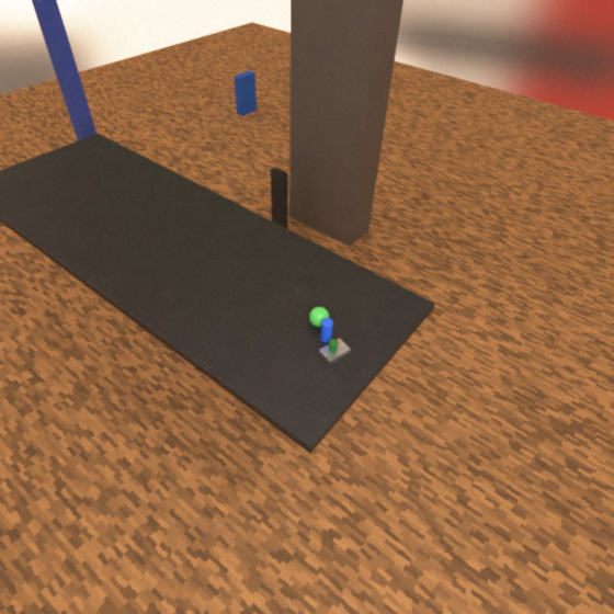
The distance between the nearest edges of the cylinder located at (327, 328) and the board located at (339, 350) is 13 millimetres.
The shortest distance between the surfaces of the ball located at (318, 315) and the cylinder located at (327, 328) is 16 millimetres.
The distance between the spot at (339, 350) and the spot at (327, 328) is 61 millimetres.
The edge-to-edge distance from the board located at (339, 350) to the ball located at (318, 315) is 54 millimetres.
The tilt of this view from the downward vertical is 45°.
